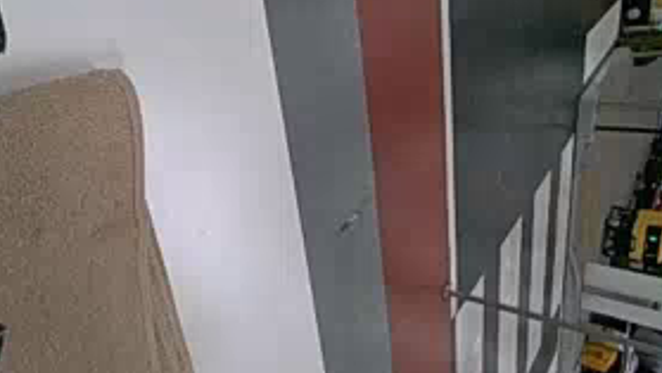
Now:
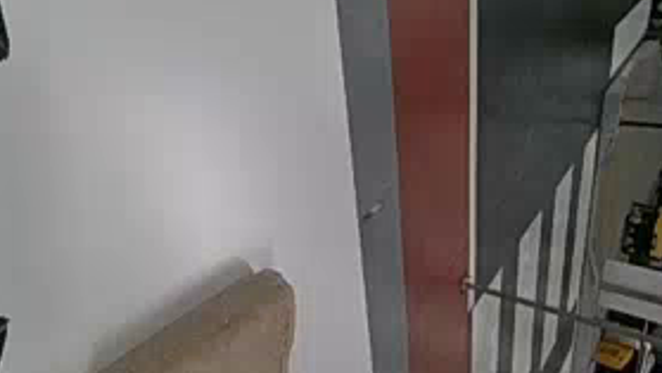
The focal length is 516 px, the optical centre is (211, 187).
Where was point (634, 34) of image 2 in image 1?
[605, 41]
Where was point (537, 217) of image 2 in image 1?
[517, 223]
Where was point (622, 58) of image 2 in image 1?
[595, 64]
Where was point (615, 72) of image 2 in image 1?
[589, 78]
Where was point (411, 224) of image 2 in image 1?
[390, 233]
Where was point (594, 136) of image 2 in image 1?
[570, 141]
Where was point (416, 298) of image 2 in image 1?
[397, 307]
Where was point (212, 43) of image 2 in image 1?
[123, 58]
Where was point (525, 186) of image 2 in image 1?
[504, 192]
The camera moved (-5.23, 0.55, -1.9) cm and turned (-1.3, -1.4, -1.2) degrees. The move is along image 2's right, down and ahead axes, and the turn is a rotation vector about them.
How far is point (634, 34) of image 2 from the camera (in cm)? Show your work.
Match in image 1: (605, 41)
Lens distortion: too large to triangulate
Depth by eye ≈ 629.8 cm
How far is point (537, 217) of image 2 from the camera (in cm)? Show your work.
Match in image 1: (517, 223)
Lens distortion: small
Corrected for the turn = (517, 223) rotated by (1.3, 1.4, 1.2) degrees = (533, 218)
Parallax in x = 533 - 537 = -4 px, too small to triangulate
Depth by eye ≈ 440.6 cm
